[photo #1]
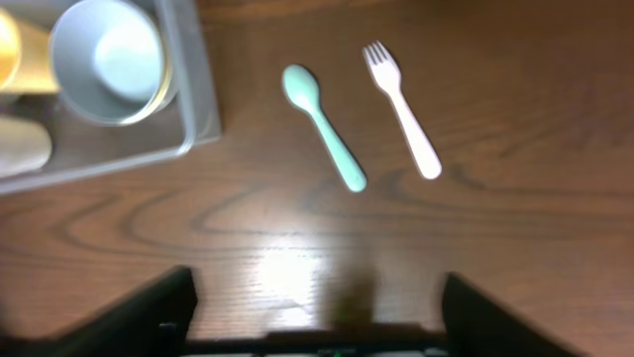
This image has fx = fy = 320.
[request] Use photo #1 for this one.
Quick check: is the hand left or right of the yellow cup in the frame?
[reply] Right
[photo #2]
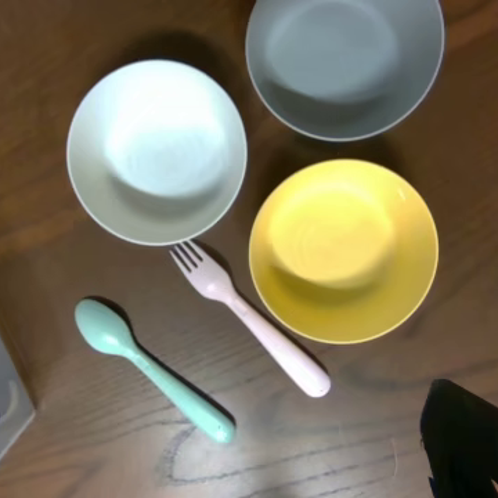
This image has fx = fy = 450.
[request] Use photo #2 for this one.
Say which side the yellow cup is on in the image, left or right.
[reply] Right
